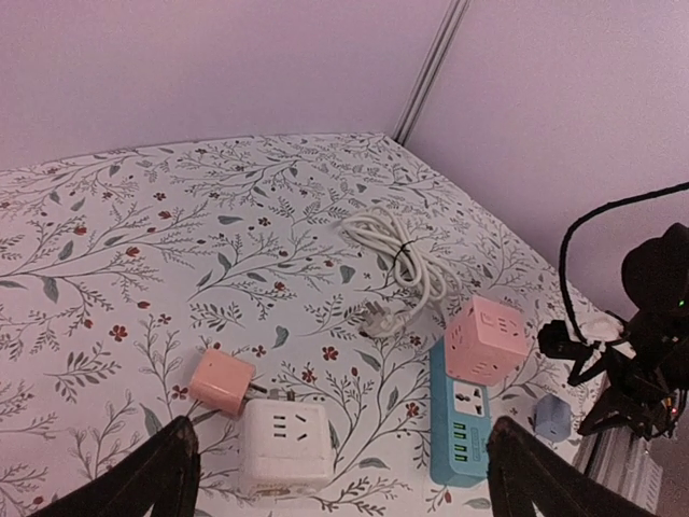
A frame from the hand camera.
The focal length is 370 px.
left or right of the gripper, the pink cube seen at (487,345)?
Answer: right
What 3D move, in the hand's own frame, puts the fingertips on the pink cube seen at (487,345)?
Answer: 12.3 cm right; 10.5 cm down; 16.9 cm forward
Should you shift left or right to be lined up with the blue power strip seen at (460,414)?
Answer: right
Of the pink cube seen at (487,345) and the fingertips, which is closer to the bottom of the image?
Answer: the fingertips
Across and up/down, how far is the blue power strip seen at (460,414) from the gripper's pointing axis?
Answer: 10.5 cm right; 16.7 cm down
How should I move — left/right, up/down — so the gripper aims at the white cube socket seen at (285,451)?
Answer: 3.5 cm left; 11.0 cm down
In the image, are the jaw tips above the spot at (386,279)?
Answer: no
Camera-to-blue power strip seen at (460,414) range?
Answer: ~29.6 cm
